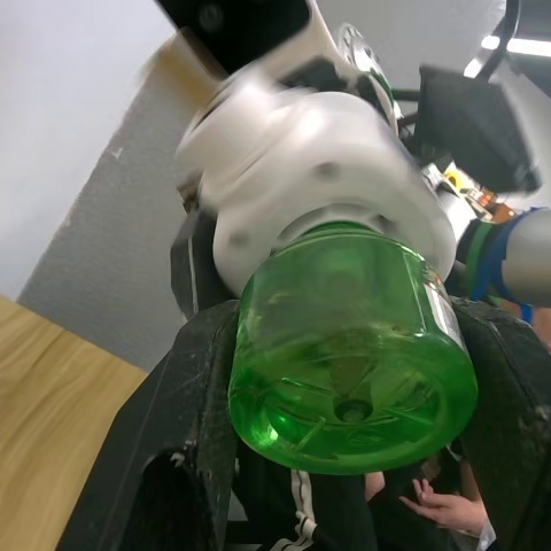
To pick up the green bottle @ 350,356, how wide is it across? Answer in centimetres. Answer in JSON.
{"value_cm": 3.8}
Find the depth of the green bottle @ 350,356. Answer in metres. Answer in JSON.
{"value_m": 0.072}
